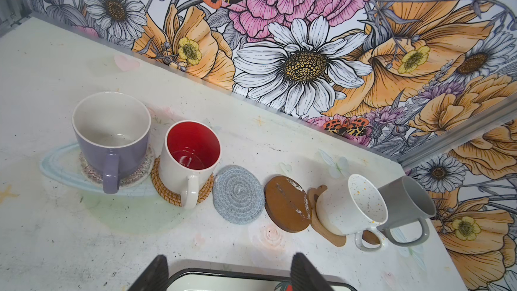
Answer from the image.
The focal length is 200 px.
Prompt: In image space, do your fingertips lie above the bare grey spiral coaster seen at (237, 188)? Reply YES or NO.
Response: NO.

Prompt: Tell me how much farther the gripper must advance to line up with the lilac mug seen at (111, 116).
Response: Something like 0.228 m.

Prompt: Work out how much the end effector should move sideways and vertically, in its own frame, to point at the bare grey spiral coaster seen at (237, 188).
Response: Move 0.015 m right and 0.136 m down.

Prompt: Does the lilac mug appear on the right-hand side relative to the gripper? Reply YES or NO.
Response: NO

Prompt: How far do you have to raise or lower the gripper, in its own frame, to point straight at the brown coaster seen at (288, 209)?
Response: You'd move 0.180 m down.

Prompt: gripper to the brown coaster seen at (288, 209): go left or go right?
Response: Right, as far as I can tell.

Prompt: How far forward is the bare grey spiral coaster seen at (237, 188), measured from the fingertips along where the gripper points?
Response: 0.247 m more.

